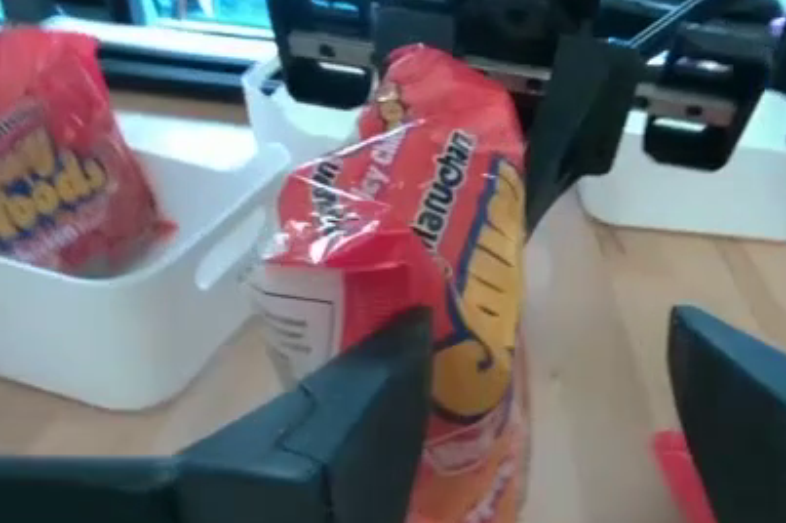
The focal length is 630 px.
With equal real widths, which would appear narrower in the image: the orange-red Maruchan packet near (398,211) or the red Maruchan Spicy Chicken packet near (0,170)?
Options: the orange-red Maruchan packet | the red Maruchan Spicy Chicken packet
the red Maruchan Spicy Chicken packet
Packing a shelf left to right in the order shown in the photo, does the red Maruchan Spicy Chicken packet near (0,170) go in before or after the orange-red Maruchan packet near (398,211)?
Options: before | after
before
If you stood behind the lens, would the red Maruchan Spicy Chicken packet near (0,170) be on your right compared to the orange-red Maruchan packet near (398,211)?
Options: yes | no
no
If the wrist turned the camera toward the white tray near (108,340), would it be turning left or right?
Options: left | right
left
